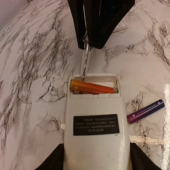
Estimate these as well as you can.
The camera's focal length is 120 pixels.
Is the remote control seen at (96, 106) in front of the table seen at (26, 71), as seen from the camera?

yes

what depth is the dark blue battery seen at (146, 111) at

roughly 10.9 centimeters

Report the depth value at the spot at pixel (24, 119).

roughly 15.9 centimeters

closer one? the spot at pixel (116, 93) / the spot at pixel (143, 41)

the spot at pixel (116, 93)

What's the z-distance of the spot at pixel (130, 133) from the camera?

roughly 11.1 centimeters

Quick one: depth of the spot at pixel (0, 111)?

roughly 18.4 centimeters

Would you say the spot at pixel (59, 85) is behind the spot at pixel (37, 19), depth-wise, from the camera's view?

no

